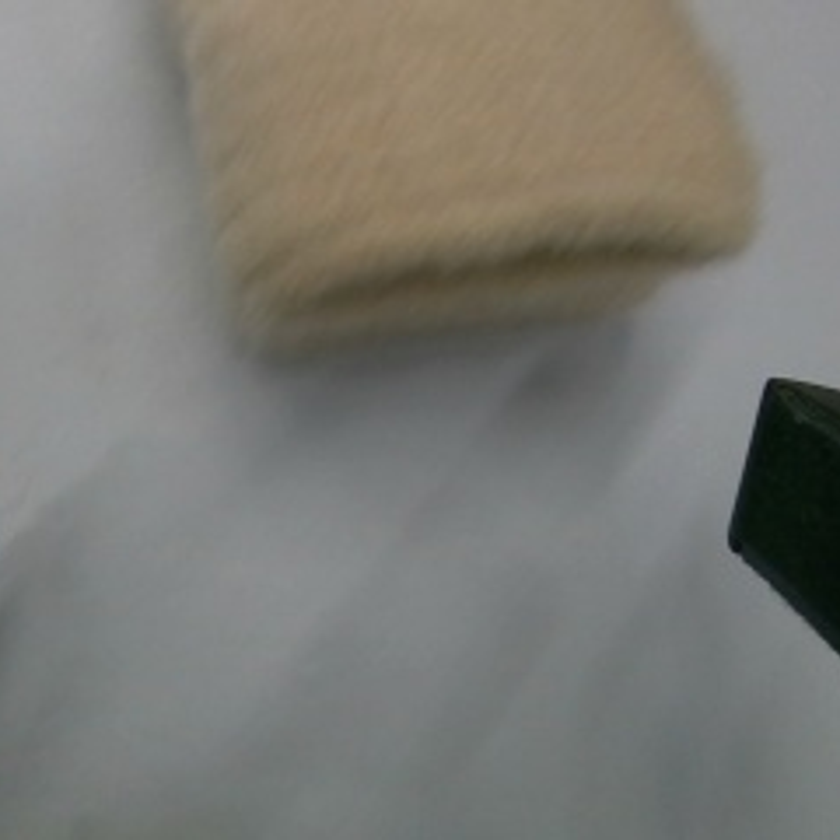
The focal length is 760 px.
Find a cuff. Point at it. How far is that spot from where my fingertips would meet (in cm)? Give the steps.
Where the fingertips would meet: at (379, 433), depth ≈ 11.2 cm
Cuff: at (463, 159), depth ≈ 9.6 cm
Forward = object depth − fingertip depth = 9.6 − 11.2 = -1.6 cm
Right of the fingertips ≈ 0.9 cm
Down from the fingertips ≈ -3.5 cm
Total distance = √(forward² + right² + down²) = √((-1.6)² + 0.9² + (-3.5)²) = 4.0 cm
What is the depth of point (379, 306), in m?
0.106
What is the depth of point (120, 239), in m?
0.136
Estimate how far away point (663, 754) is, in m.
0.109
